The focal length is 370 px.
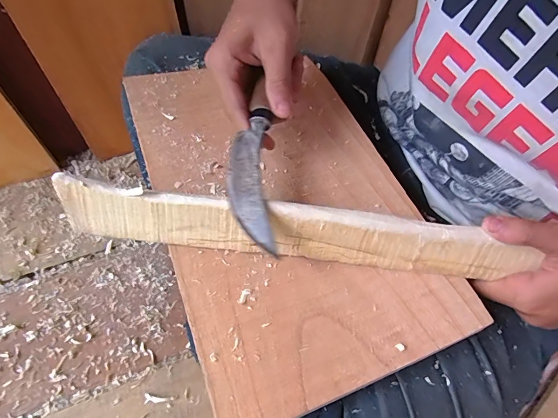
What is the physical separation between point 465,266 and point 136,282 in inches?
16.02

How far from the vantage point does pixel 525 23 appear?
228mm

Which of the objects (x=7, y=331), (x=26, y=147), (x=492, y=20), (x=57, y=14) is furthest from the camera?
(x=26, y=147)

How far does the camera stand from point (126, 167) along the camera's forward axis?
1.920 feet

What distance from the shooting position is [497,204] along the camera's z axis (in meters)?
0.309

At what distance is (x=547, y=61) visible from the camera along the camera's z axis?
226mm

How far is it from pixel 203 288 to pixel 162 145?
5.44 inches

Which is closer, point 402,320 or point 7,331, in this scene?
point 402,320

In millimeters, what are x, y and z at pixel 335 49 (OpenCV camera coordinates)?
(95, -266, 623)

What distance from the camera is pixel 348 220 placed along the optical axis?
0.838 ft

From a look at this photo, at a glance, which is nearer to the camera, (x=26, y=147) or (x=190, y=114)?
(x=190, y=114)

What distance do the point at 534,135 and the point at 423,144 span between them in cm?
10.1

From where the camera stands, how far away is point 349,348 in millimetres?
241

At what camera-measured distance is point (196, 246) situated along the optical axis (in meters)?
0.266

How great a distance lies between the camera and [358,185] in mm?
324

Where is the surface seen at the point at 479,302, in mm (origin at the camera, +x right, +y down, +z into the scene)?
(152, 71, 272)

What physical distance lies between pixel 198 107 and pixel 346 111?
146 mm

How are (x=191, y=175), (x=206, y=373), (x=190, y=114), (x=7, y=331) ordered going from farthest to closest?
(x=7, y=331) → (x=190, y=114) → (x=191, y=175) → (x=206, y=373)

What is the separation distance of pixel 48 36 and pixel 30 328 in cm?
34.7

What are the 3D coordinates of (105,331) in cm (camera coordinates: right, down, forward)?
(-21.9, 15.5, 46.4)

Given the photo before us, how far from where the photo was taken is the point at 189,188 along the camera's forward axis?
11.77 inches

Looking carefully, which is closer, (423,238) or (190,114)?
(423,238)

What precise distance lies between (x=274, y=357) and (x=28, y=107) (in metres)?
0.476
